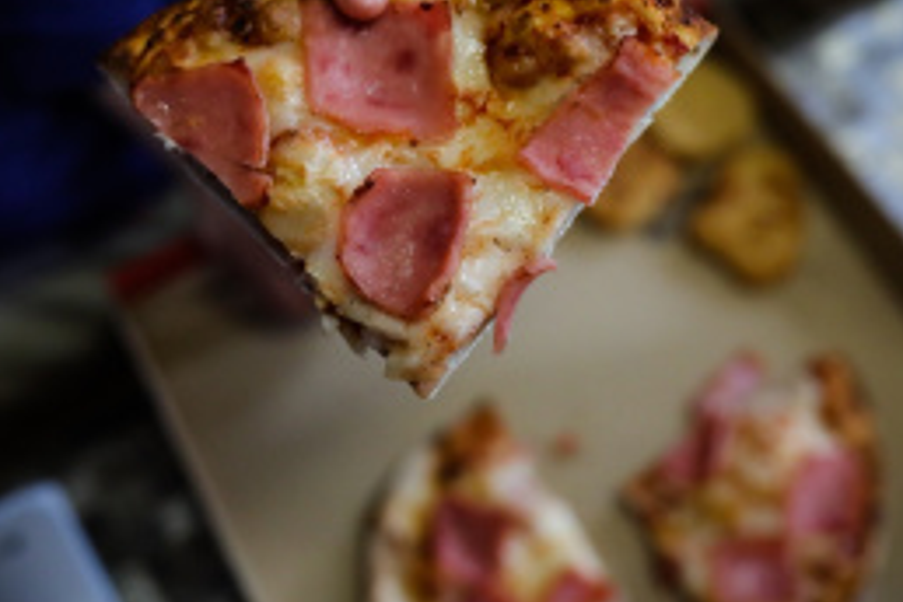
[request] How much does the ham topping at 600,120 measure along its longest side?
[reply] ~4.0 cm
